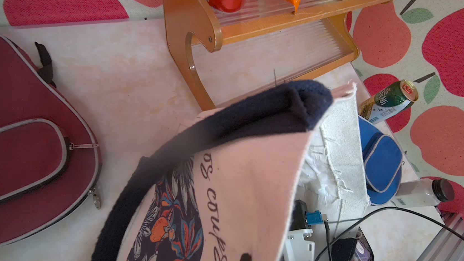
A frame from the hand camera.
To place the maroon case at [42, 174] at the white bottle at [422, 192], the robot would have to move it horizontally to the right in the image.
toward the maroon case at [42, 174], the camera-relative depth direction for the white bottle at [422, 192]: closer
